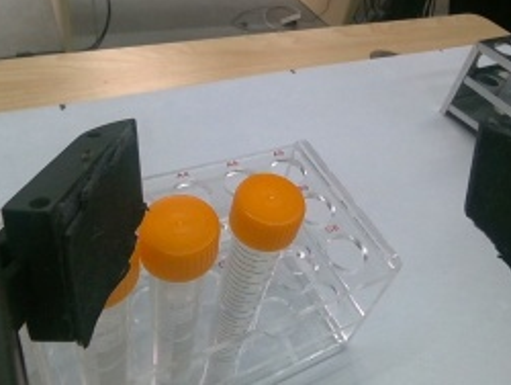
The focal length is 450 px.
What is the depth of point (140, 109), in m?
0.335
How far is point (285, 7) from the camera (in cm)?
217.8
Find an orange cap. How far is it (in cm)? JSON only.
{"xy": [266, 214], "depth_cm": 12.2}
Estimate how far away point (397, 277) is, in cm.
26.1
